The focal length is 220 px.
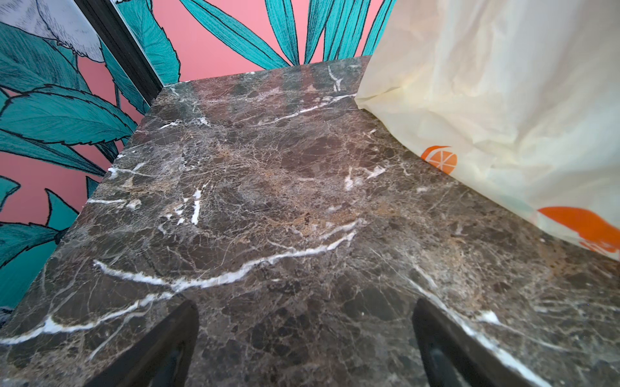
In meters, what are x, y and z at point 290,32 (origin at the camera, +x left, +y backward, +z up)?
(0.023, -0.365, 0.243)

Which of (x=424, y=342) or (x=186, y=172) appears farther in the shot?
(x=186, y=172)

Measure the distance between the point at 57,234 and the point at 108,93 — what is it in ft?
0.696

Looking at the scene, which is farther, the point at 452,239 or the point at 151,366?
the point at 452,239

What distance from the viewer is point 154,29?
0.359 metres

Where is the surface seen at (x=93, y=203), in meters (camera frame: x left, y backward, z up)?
(0.225, -0.232, -0.016)

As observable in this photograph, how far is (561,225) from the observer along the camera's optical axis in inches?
5.48

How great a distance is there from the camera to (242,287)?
6.29 inches

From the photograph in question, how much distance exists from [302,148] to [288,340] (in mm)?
165

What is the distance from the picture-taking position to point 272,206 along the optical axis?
0.652 ft

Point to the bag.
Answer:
[503,117]

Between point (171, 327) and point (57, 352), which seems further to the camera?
point (57, 352)

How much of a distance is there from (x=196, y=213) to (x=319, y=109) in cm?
18.0

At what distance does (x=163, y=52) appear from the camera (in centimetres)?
38.5

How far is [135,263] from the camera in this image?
0.183m

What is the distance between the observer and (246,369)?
0.131m

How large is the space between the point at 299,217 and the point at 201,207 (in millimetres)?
97

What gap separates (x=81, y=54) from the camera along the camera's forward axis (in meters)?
0.316
